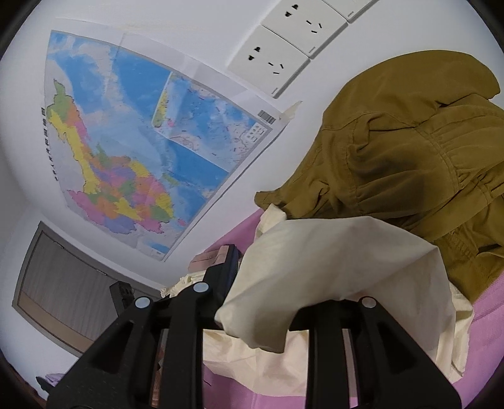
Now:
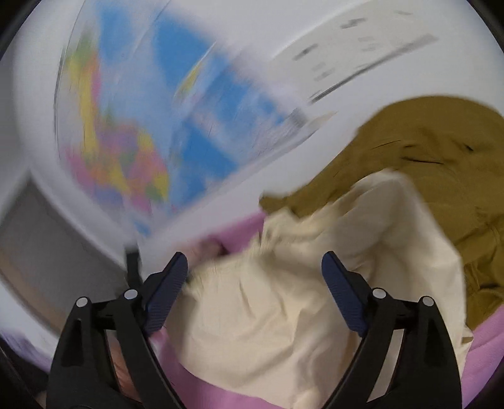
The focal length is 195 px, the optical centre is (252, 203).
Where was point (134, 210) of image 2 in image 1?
[146, 232]
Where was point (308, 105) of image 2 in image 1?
[273, 100]
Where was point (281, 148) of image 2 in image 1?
[261, 147]
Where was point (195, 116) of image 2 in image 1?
[175, 137]
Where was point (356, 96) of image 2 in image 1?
[318, 79]
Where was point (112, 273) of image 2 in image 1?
[140, 293]
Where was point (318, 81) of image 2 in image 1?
[276, 75]
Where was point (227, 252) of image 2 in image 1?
[240, 253]
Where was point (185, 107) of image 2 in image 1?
[164, 131]
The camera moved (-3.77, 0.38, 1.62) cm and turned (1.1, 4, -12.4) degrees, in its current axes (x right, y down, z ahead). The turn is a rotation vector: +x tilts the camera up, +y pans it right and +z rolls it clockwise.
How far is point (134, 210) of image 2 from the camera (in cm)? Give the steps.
Match in image 1: (146, 232)
Lens distortion: too large to triangulate
Depth by eye ≈ 61.1 cm
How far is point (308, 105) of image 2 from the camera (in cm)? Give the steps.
Match in image 1: (273, 100)
Lens distortion: too large to triangulate
Depth by eye ≈ 25.9 cm
